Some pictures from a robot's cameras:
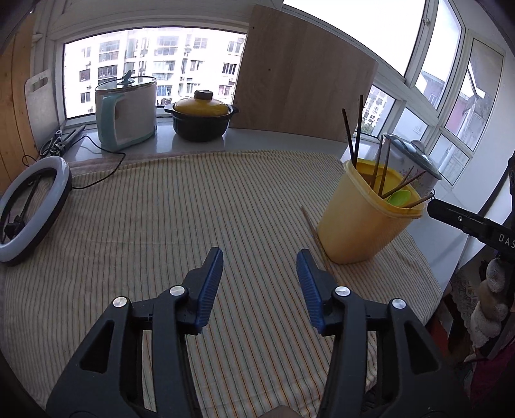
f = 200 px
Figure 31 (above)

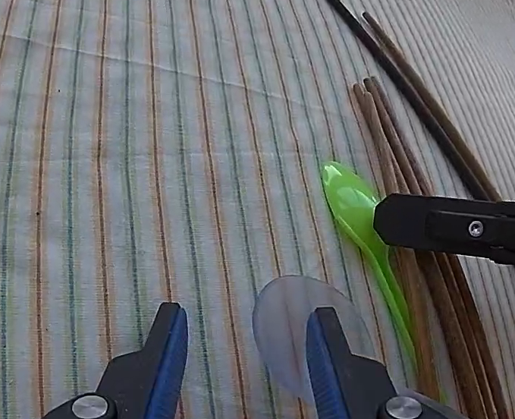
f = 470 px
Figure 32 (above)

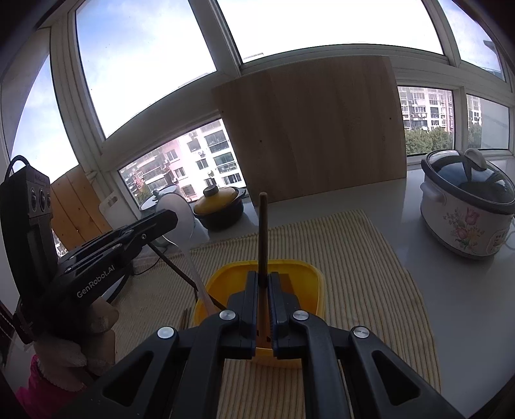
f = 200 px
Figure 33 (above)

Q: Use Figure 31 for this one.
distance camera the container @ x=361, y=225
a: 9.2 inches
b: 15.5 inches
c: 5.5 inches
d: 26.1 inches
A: a
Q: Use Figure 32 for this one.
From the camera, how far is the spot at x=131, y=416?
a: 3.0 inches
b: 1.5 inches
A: a
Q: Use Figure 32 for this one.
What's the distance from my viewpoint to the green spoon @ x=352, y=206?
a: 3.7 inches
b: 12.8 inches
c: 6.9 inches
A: c
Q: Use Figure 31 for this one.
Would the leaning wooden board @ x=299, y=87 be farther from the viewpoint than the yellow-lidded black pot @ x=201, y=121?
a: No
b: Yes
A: b
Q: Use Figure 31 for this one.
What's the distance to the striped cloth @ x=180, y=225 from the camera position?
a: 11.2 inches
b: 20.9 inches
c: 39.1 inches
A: a
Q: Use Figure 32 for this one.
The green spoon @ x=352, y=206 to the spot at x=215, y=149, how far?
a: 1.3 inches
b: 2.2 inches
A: b
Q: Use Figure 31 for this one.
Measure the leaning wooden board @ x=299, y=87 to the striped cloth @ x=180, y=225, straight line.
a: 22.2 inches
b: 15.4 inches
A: a
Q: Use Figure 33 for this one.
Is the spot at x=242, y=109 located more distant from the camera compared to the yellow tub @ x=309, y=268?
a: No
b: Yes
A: b
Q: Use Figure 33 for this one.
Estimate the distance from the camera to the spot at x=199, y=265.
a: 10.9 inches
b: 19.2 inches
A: b
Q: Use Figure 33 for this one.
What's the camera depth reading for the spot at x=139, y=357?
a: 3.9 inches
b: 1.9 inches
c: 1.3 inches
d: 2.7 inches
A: b
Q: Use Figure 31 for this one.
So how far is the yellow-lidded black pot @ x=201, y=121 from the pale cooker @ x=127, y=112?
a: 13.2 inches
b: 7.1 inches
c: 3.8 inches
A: b
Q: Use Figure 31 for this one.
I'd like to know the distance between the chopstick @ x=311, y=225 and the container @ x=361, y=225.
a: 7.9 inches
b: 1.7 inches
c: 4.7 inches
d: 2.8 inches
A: c
